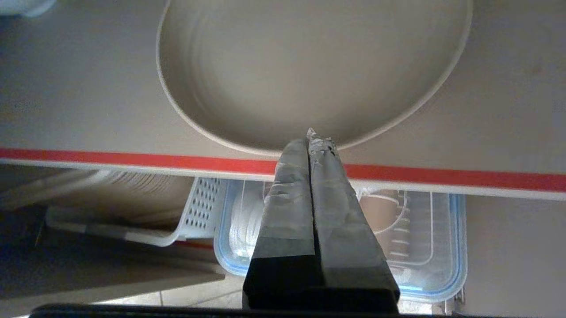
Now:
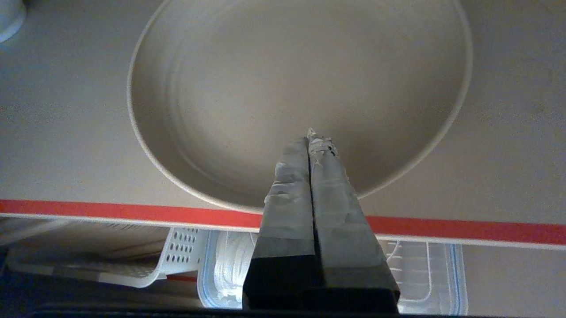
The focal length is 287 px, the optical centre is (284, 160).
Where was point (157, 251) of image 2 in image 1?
[177, 216]
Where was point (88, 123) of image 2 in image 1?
[121, 85]
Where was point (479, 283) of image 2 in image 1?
[481, 250]
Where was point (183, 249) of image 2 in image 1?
[201, 215]
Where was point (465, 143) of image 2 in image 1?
[463, 101]
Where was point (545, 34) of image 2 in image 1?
out of view
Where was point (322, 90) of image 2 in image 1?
[333, 54]
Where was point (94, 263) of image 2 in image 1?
[120, 225]
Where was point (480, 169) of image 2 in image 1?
[475, 124]
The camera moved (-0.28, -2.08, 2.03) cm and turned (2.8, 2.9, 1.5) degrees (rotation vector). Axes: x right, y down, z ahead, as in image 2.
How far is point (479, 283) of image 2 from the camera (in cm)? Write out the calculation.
Same point in image 1: (481, 250)
Lens distortion: small
Corrected for the turn = (481, 250) rotated by (-2.8, -2.9, -1.5) degrees = (466, 257)
Disparity in y = 257 - 283 = -26 px
Pixels from centre = 257 - 160 = 97 px
Depth = (focal length * move down - pixels from centre * move ahead) / disparity = (287 * (-2.08) - 97 * 2.03) / (-26) = (-596.96 - 196.91) / (-26) = -793.87 / (-26) = 30.5 cm
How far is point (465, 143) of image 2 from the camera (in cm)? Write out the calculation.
Same point in image 1: (463, 101)
Lens distortion: small
Corrected for the turn = (463, 101) rotated by (-2.8, -2.9, -1.5) degrees = (441, 113)
Disparity in y = 113 - 143 = -30 px
Pixels from centre = 113 - 160 = -47 px
Depth = (focal length * move down - pixels from centre * move ahead) / disparity = (287 * (-2.08) - (-47) * 2.03) / (-30) = (-596.96 - (-95.41)) / (-30) = -501.55 / (-30) = 16.7 cm
